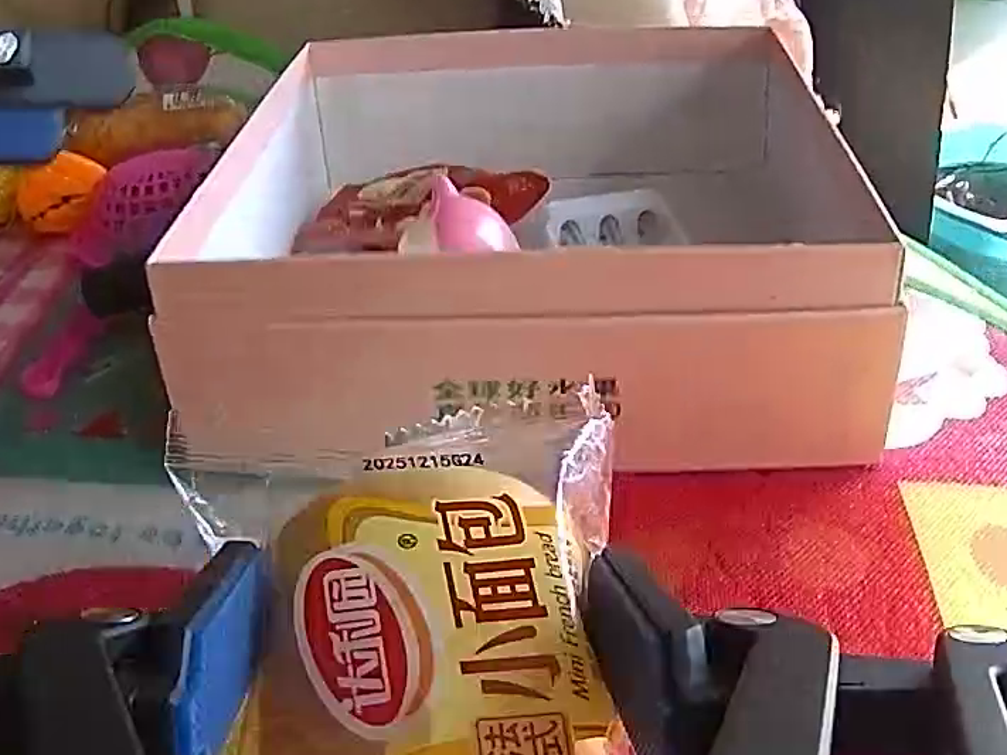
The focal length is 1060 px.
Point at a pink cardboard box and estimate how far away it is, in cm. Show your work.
Location: (749, 342)
Opposite edges: (156, 250), (901, 250)
Size in the image = 901 - 156 = 745 px
Actual size: about 19.5 cm
Depth = focal length * actual size / size in the image = 1060 * 19.5 / 745 = 27.7 cm
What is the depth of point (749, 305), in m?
0.254
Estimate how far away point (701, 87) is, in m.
0.411
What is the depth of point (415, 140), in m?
0.442
